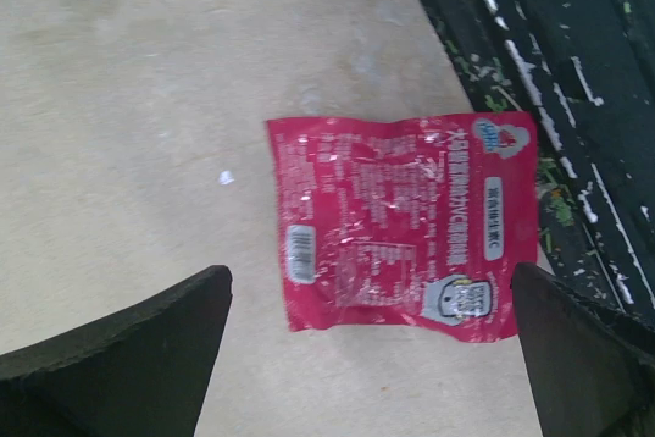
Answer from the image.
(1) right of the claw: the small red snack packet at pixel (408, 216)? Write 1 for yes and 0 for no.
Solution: 1
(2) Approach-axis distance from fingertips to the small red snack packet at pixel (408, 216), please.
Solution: Projected onto the approach axis, the distance from the fingertips to the small red snack packet at pixel (408, 216) comes to 32 millimetres.
